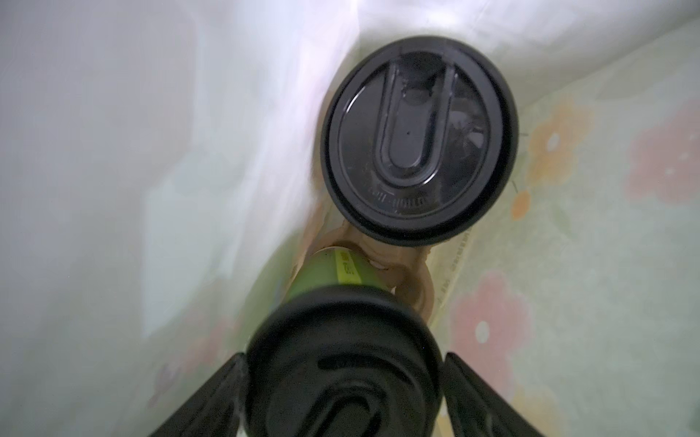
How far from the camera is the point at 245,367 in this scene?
8.9 cm

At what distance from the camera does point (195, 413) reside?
0.208 ft

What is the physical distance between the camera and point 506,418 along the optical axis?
2.47 inches

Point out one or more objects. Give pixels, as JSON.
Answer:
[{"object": "lidded cup", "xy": [333, 274]}]

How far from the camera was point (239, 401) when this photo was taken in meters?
0.083

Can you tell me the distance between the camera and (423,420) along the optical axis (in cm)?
8.7

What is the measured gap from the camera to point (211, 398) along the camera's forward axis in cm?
6.9
